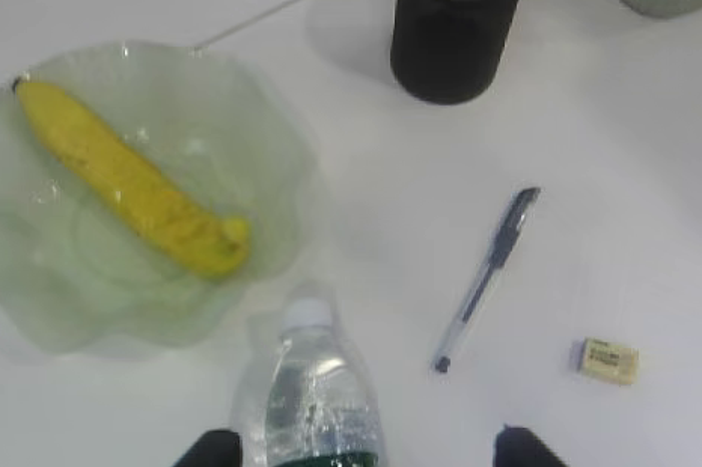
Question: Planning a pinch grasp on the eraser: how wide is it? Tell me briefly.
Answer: Around 0.024 meters, I'd say.

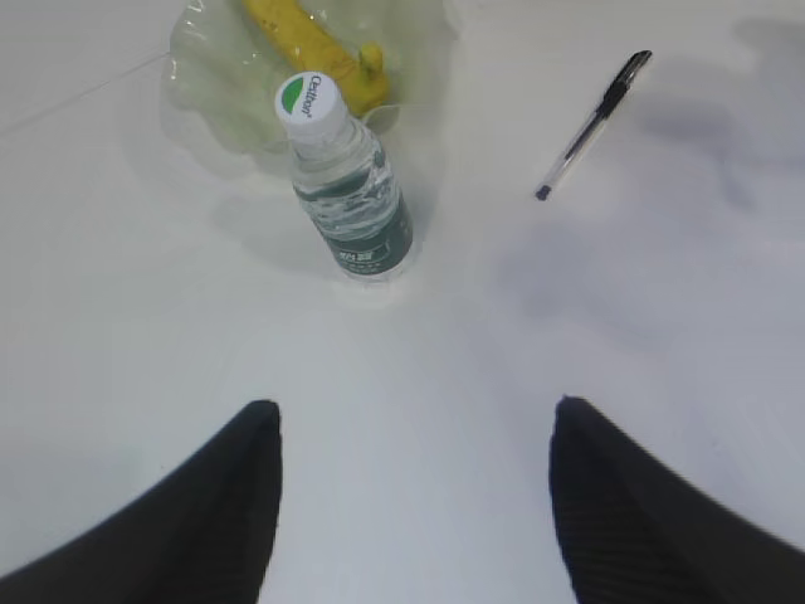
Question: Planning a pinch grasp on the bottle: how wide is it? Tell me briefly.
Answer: Around 0.053 meters, I'd say.

